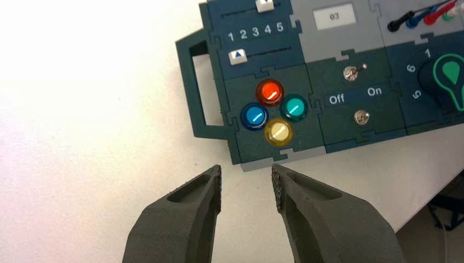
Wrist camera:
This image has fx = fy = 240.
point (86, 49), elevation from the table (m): 0.000
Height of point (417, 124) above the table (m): 0.088
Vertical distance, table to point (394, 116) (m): 0.088
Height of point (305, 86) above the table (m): 0.088
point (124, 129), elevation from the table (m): 0.000
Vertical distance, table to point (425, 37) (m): 0.087
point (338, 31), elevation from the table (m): 0.087
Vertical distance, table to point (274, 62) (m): 0.088
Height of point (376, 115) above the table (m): 0.088
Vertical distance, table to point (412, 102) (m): 0.088
